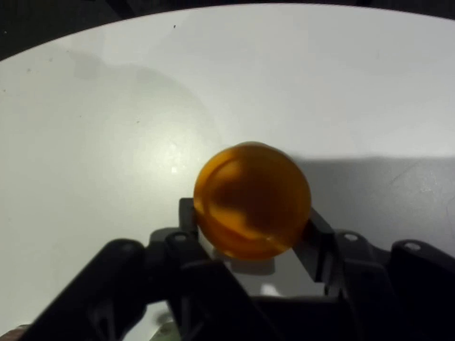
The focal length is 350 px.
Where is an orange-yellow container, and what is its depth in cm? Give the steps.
Position in the image: (251, 188)
Edge pixels: (252, 142), (252, 259)
Apparent size = 259 - 142 = 117 px
Actual size ≈ 5.1 cm
Depth = focal length * actual size / apparent size = 350 * 5.1 / 117 = 15.3 cm
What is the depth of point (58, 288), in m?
0.256
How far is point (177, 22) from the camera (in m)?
0.236
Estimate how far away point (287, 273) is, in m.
0.224
